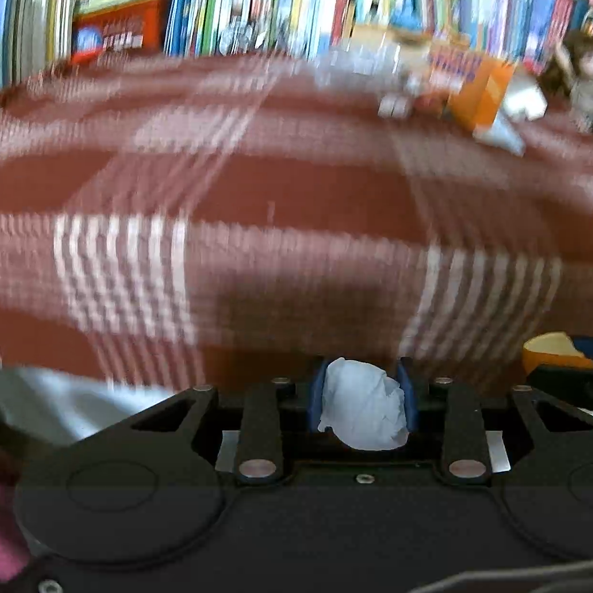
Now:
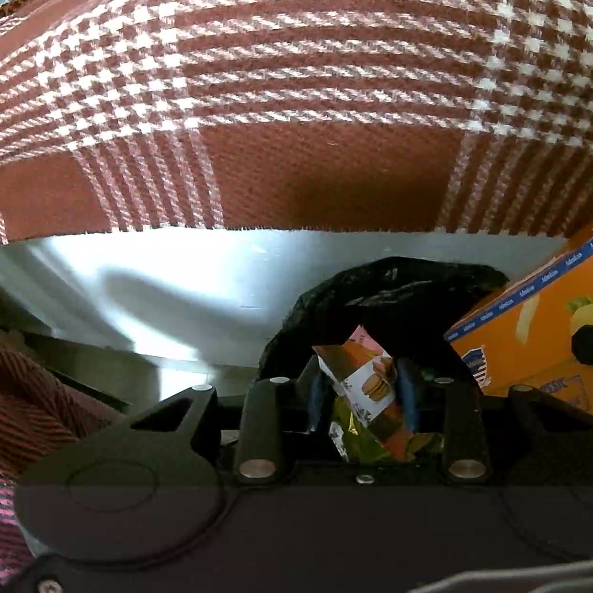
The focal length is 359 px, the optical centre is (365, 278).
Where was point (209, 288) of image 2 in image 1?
hidden
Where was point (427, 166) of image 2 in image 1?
hidden
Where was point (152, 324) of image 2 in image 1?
hidden
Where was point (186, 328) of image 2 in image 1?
hidden
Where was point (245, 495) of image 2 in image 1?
on the gripper
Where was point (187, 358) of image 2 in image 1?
hidden
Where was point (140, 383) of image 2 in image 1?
hidden
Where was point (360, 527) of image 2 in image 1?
on the gripper
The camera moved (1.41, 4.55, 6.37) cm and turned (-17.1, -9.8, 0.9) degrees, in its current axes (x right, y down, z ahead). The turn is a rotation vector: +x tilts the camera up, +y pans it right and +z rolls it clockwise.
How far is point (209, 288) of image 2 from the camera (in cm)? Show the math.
Match in image 1: hidden, so can't triangulate
Depth ~ 40.1 cm
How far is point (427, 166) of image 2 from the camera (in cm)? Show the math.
Match in image 1: hidden, so can't triangulate
Depth ~ 17.0 cm
